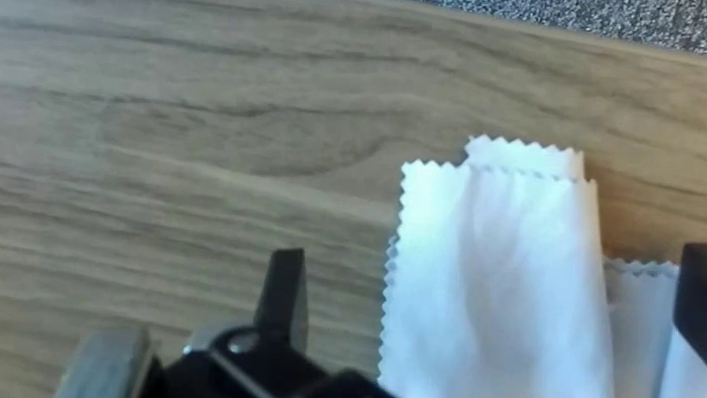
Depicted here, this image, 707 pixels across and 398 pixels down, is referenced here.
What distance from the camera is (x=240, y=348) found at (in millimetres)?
113

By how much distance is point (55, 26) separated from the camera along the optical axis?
182 mm

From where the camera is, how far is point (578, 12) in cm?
87.9

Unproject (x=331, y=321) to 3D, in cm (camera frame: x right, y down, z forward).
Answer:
(-0.6, 3.3, 18.6)

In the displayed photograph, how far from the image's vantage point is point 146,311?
19.4cm

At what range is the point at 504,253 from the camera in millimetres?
169

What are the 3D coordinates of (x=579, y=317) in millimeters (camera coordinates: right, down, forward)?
(55, 29, 166)

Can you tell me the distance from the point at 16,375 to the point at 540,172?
16.2 cm

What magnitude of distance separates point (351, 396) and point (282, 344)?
2.5 cm

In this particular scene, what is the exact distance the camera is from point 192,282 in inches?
7.47

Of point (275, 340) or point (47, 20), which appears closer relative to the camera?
point (275, 340)

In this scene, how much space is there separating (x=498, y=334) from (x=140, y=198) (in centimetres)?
10.1

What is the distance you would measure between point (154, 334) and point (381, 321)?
6.6 cm

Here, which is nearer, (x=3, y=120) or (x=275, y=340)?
(x=275, y=340)

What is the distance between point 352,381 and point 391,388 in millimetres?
84

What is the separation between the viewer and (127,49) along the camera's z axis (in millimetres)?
180

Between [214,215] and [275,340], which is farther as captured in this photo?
[214,215]

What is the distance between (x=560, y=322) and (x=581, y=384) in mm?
16

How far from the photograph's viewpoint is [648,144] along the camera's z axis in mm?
165

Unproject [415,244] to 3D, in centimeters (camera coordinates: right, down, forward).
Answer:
(1.6, 1.2, 17.4)

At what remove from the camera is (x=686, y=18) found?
86.3 cm
